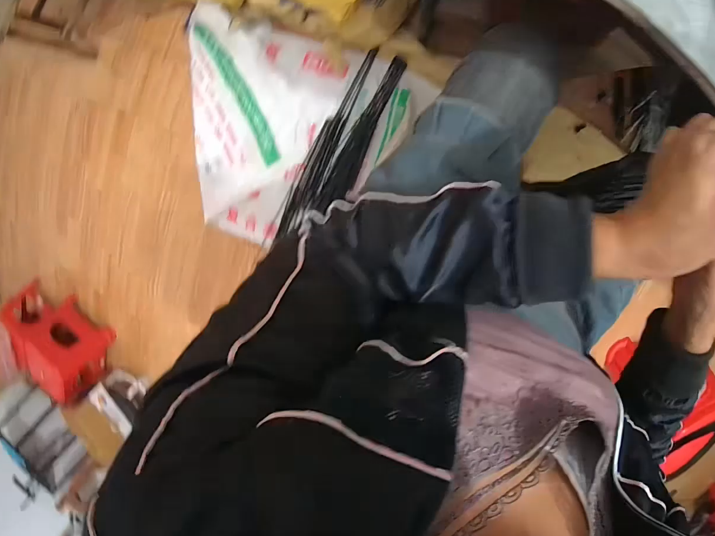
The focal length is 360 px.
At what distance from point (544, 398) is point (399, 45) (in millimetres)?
950

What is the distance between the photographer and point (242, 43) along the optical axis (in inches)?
34.02

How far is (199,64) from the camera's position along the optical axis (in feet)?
3.001

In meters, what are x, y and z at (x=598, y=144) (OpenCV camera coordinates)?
(0.740, -0.361, 0.880)

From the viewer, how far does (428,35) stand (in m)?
0.828

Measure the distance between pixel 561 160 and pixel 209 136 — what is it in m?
1.062

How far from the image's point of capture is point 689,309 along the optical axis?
183 millimetres

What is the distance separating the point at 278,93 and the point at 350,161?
11.47 inches

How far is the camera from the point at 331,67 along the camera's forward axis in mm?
886

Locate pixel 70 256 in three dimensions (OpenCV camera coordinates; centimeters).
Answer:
(-140.5, -2.6, 136.4)

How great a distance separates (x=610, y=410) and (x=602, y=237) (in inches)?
5.17

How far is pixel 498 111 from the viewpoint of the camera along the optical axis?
1.150 feet

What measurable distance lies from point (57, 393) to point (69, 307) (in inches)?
18.40

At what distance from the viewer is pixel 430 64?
0.846m

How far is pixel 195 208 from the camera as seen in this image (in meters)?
1.137

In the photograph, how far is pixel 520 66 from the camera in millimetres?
336

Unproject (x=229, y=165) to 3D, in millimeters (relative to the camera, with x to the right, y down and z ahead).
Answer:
(-391, -308, 1027)
